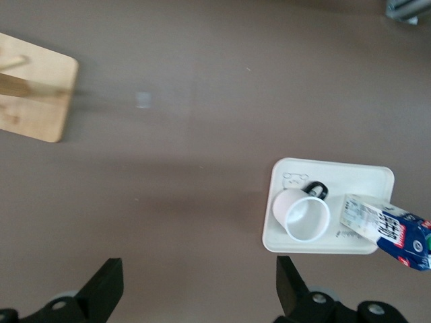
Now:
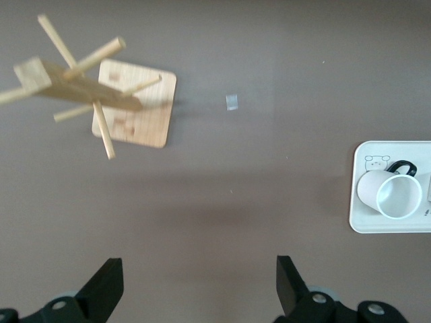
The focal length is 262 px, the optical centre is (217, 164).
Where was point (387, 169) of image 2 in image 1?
[303, 189]
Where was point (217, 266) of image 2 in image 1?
hidden
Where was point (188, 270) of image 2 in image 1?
[80, 285]
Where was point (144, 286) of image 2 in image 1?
[23, 303]
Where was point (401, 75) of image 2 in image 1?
[324, 93]
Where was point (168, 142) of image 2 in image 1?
[63, 137]
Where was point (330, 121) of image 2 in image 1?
[251, 133]
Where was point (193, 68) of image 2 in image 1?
[99, 55]
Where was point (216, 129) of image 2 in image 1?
[123, 128]
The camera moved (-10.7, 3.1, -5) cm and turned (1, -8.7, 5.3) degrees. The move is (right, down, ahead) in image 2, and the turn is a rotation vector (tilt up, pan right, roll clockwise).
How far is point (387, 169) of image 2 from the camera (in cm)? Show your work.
Match in image 1: (303, 189)
Lens distortion: small
Corrected for the turn = (303, 189) rotated by (-1, 8.7, -5.3) degrees = (352, 185)
Shift in x = 352 − 387 = -35 px
Pixels from centre = 352 − 217 = 135 px
Depth = (focal length × move right − pixels from centre × move ahead) / shift = (262 × (-10.7) − 135 × (-5)) / (-35) = (-2803.4 − (-675)) / (-35) = -2128.4 / (-35) = 60.8 cm
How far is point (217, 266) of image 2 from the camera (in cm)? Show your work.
Match in image 1: hidden, so can't triangulate
Depth ≈ 62.3 cm
